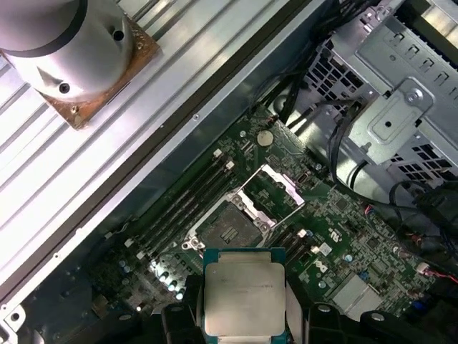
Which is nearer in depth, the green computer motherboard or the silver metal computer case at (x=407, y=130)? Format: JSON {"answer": "silver metal computer case"}
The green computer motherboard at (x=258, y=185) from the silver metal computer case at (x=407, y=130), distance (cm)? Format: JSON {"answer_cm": 16.4}
